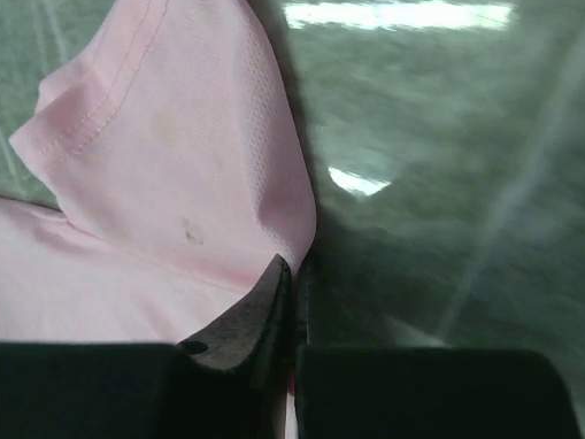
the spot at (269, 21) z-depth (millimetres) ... 124
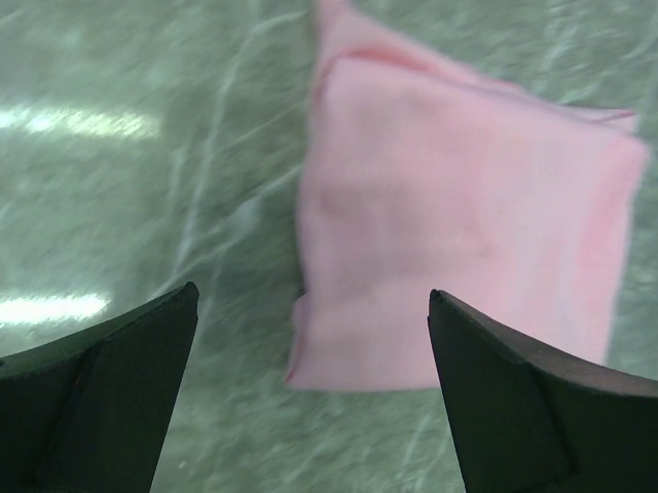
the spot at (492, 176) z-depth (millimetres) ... 238
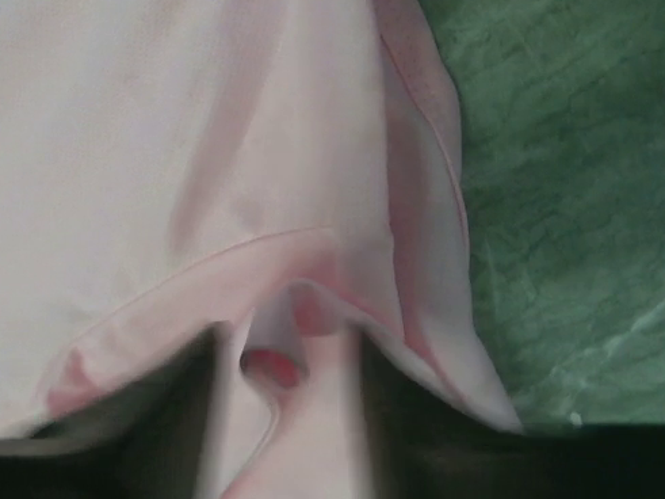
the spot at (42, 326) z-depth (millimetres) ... 212
